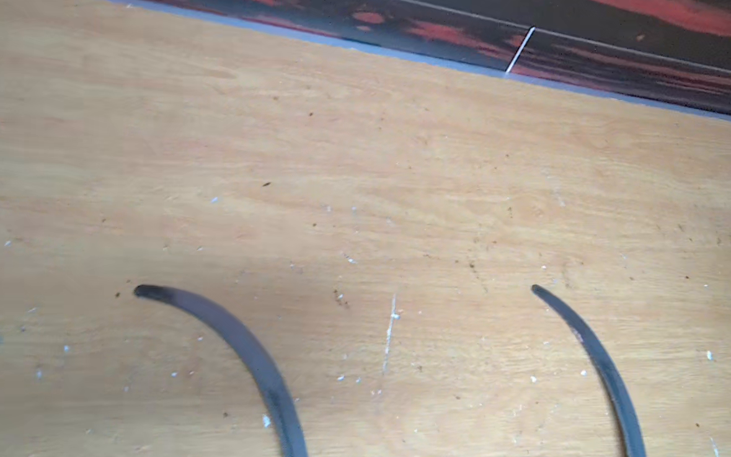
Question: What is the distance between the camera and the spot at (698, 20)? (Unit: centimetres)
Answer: approximately 48.4 centimetres

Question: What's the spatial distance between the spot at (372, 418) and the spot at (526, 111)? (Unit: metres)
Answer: approximately 0.365 metres

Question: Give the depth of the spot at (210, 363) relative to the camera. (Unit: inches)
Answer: approximately 10.5 inches

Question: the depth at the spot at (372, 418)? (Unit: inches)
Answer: approximately 10.6 inches

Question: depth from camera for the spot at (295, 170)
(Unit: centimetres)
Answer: approximately 36.7 centimetres

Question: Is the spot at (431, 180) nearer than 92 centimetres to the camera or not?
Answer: yes

